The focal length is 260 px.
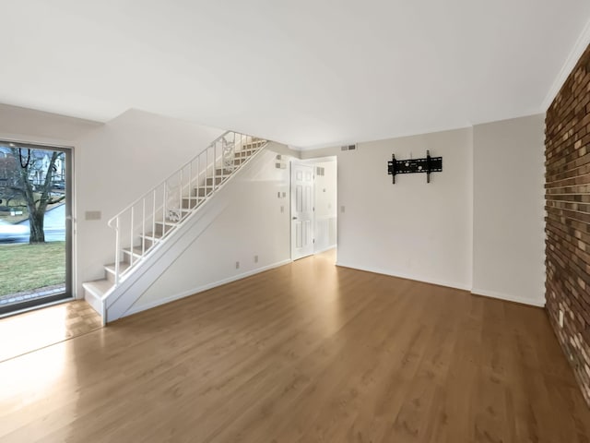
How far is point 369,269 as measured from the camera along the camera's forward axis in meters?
5.01

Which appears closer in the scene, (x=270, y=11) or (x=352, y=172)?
(x=270, y=11)

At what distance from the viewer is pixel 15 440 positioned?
155 cm

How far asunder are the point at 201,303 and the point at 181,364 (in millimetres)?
1334

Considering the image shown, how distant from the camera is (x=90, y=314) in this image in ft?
10.6

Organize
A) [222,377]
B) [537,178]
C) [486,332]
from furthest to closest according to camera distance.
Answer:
[537,178] → [486,332] → [222,377]

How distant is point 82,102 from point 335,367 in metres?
3.85

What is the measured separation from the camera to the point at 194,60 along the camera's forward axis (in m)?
2.10

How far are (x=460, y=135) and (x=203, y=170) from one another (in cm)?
434

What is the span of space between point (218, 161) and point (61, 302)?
327cm

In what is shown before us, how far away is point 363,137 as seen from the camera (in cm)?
469

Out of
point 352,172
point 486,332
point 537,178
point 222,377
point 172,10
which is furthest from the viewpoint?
point 352,172

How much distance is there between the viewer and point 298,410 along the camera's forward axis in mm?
1764

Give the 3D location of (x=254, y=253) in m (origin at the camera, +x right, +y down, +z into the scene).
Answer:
(-0.75, 0.59, 4.91)

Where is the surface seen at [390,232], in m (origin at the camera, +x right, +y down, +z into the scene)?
(1.72, 0.19, 4.73)

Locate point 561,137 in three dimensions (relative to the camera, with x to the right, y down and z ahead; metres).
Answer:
(2.56, -0.80, 2.52)

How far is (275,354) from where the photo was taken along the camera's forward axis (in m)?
2.40

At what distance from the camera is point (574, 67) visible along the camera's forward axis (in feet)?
7.07

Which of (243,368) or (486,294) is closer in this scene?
(243,368)

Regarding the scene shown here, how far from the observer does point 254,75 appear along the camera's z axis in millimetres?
2352

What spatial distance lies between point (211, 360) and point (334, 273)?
2993 mm

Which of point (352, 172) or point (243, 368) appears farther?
point (352, 172)

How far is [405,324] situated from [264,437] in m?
2.00
